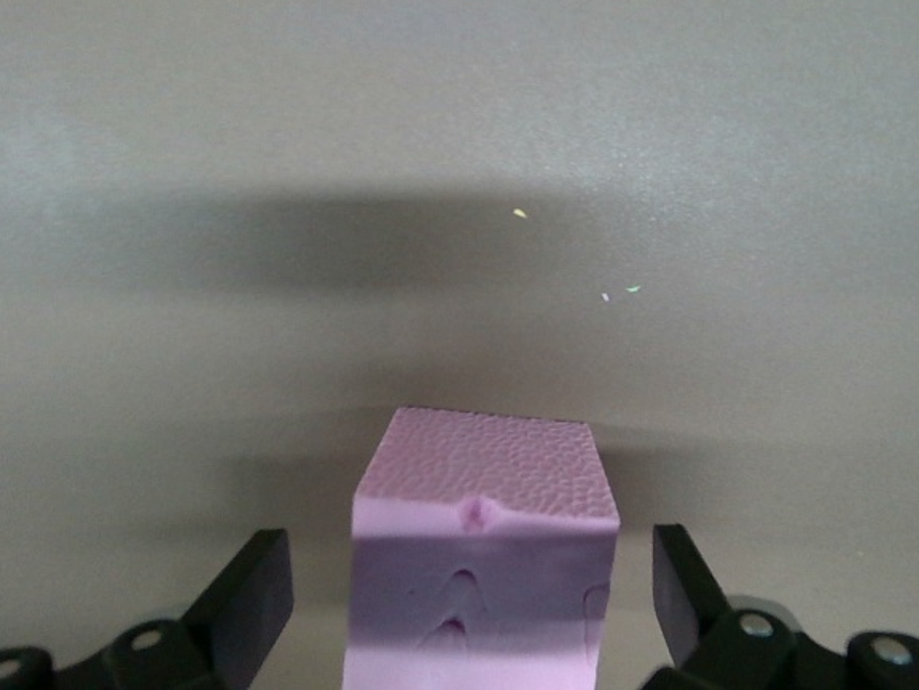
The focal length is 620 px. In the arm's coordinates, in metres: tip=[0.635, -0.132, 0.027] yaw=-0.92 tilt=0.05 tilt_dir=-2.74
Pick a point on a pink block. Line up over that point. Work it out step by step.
Pink block: at (481, 555)
Where the gripper would land: (472, 534)
Offset right in the image ≈ 0.004 m
Offset up in the image ≈ 0.007 m (measured in the arm's xy plane; from this camera angle, the point appears below the landing spot)
Image right, in the arm's axes = (cos(yaw), sin(yaw)) = (cos(-0.92), sin(-0.92)) = (0.606, -0.796)
Image up, in the arm's axes = (-sin(yaw), cos(yaw)) = (0.796, 0.606)
Move = offset right × image right + offset up × image up = 0.004 × (0.606, -0.796) + 0.007 × (0.796, 0.606) = (0.008, 0.001) m
Goal = tip + move = (0.635, -0.132) + (0.008, 0.001) = (0.643, -0.131) m
Length of the move = √(0.008² + 0.001²) = 0.008 m
Lined up before the move (within 0.02 m)? 0.008 < 0.02, so yes
